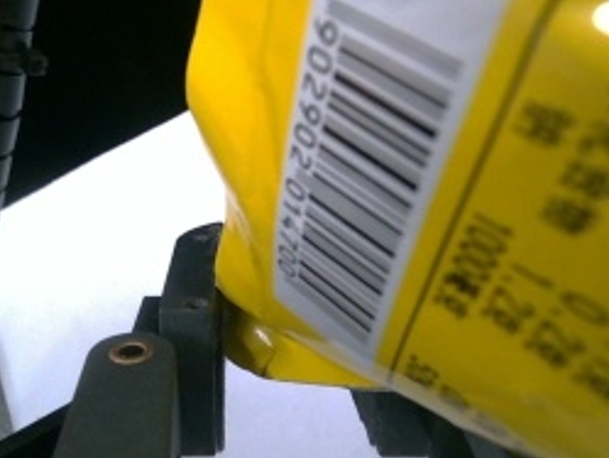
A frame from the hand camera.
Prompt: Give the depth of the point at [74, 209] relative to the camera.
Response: 32.9 cm

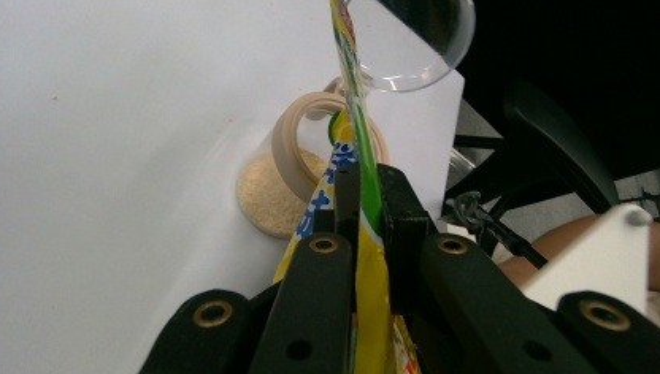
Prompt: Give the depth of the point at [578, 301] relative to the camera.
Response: 6.0 cm

